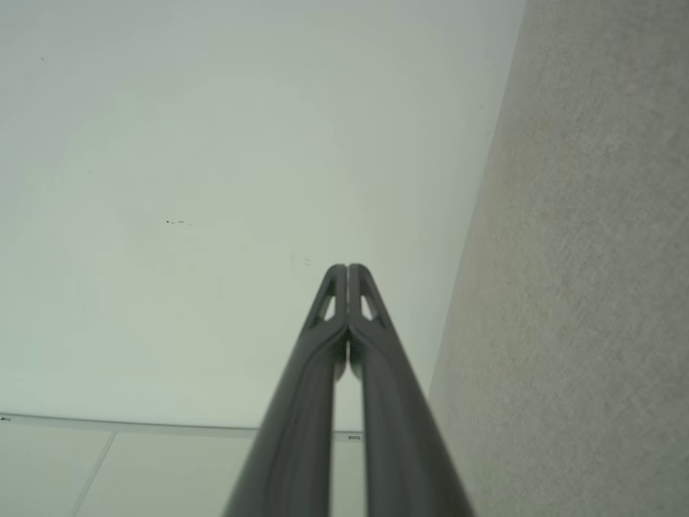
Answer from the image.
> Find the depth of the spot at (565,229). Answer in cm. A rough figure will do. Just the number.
22
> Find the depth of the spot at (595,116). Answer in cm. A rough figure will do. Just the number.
19
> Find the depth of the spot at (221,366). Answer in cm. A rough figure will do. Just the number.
87
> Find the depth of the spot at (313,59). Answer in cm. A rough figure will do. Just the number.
49
